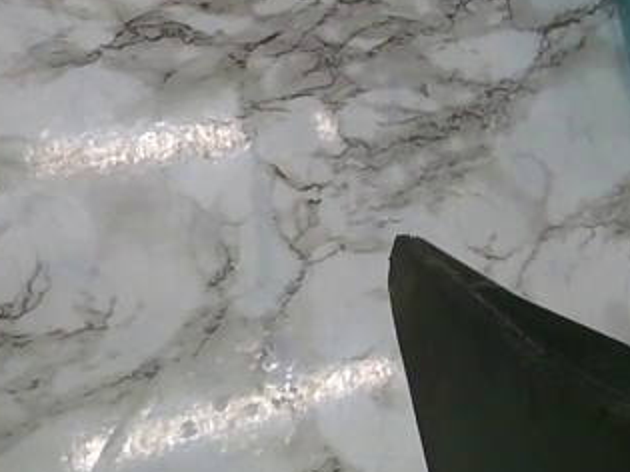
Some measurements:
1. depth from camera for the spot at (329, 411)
Roughly 13.7 inches from the viewpoint.
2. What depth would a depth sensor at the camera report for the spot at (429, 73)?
That's 15.2 inches.
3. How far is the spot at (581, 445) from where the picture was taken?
Roughly 3.2 inches.
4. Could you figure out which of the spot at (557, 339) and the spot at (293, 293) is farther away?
The spot at (293, 293) is deeper.
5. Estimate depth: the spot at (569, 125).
That's 17.1 inches.
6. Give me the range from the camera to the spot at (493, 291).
That's 4.7 inches.
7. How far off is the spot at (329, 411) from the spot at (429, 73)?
~6.5 inches
